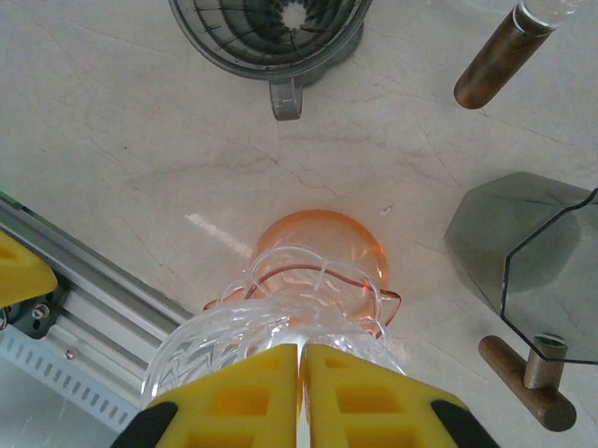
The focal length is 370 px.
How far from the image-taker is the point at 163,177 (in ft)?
0.959

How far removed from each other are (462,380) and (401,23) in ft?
0.896

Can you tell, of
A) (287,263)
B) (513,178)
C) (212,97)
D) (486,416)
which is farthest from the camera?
(486,416)

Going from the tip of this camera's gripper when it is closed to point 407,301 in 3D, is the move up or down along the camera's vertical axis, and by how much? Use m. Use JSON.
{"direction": "down", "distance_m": 0.025}

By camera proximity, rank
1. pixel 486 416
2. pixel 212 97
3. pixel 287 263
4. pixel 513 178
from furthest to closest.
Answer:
pixel 486 416 > pixel 212 97 > pixel 513 178 > pixel 287 263

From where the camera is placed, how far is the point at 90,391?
0.355 m

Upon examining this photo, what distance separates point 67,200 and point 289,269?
22.7cm

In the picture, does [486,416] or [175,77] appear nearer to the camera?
[175,77]

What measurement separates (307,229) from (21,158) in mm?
250

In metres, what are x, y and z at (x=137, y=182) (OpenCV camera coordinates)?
(-0.127, -0.035, 0.296)

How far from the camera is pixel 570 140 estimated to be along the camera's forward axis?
0.797 ft

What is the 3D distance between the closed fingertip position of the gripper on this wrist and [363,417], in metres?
0.035

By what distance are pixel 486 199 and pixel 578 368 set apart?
0.545 ft

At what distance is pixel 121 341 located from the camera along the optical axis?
0.335m

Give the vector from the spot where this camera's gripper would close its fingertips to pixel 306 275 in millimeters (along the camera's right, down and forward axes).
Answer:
(5, -8, 103)

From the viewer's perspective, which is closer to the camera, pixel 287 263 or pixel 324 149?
pixel 287 263

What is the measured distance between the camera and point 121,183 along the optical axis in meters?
0.299

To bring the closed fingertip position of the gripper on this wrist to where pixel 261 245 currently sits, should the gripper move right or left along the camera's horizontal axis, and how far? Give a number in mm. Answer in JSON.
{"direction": "left", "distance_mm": 28}

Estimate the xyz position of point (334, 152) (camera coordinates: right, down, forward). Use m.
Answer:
(0.029, -0.053, 0.268)

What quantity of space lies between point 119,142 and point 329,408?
0.946ft

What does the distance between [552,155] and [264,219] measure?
20.7 centimetres

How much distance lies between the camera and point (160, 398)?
66 millimetres

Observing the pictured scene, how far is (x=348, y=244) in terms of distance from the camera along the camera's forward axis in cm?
27.3

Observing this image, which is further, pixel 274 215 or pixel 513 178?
pixel 274 215

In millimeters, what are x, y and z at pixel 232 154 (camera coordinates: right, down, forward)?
(-48, -54, 280)

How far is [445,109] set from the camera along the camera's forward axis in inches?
9.85

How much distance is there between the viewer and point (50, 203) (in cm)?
31.3
